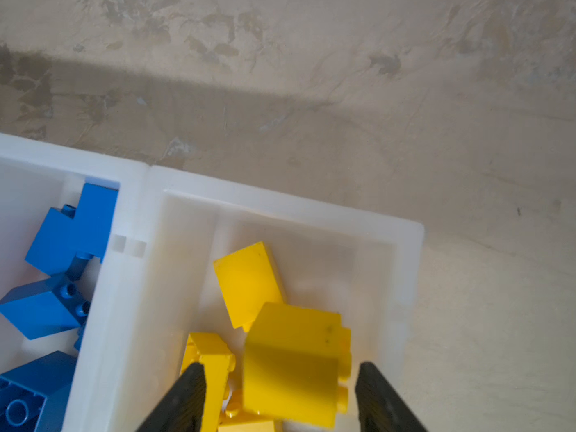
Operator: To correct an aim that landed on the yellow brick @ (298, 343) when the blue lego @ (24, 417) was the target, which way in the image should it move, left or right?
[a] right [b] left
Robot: b
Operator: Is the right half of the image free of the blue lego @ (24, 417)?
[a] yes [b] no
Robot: a
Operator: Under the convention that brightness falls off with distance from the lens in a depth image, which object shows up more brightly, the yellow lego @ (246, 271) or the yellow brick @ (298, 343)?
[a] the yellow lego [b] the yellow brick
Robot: b
